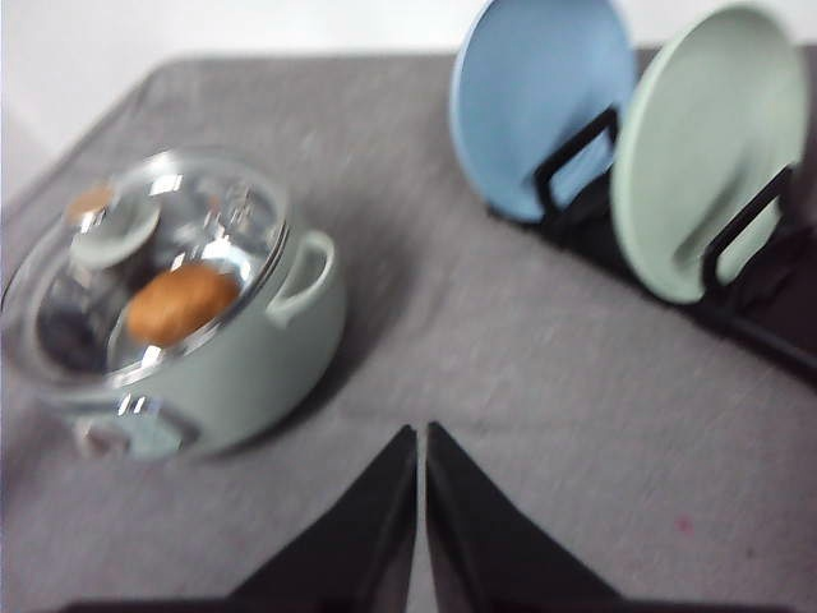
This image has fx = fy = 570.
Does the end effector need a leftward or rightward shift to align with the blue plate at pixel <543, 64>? Right
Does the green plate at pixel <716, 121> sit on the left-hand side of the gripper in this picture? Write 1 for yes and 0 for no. 0
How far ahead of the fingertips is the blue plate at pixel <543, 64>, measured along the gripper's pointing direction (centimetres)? 42.7 cm
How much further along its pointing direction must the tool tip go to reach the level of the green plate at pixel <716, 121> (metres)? 0.322 m
